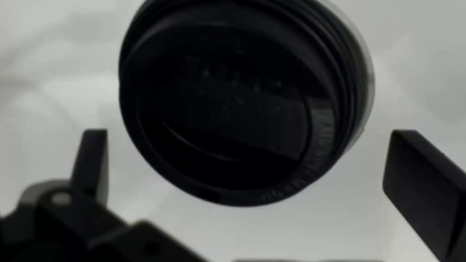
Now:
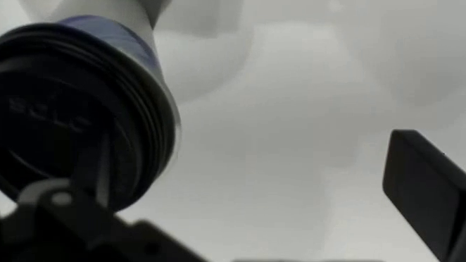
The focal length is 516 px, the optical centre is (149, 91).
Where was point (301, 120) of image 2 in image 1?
[452, 90]
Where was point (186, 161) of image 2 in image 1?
hidden
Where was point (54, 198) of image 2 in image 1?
on the gripper
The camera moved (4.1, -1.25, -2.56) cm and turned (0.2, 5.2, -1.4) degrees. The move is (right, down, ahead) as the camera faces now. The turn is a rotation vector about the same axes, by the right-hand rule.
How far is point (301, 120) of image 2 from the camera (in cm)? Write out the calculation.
In image 1: (452, 90)
Lens distortion: small
Without the rotation = (452, 90) rotated by (-0.2, -5.2, 1.4) degrees = (392, 98)
Shift in x = 392 - 301 = 91 px
Pixels from centre = 392 - 149 = 243 px
Depth = (focal length × move right - pixels from centre × move ahead) / shift = (516 × 4.1 - 243 × (-2.56)) / 91 = (2115.6 - (-622.08)) / 91 = 2737.68 / 91 = 30.1 cm
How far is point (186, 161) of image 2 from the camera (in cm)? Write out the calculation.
In image 1: hidden, so can't triangulate
Depth by eye ≈ 31.9 cm
